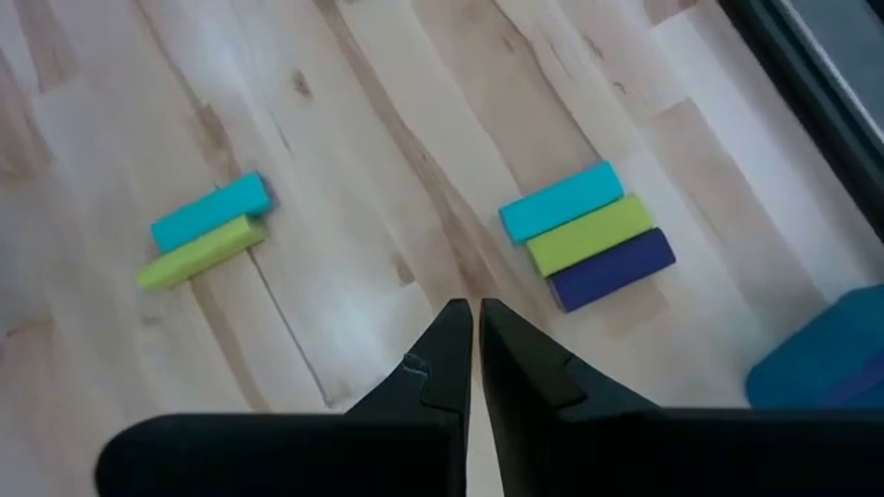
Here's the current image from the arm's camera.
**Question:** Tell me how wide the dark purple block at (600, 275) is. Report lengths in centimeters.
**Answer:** 2.3

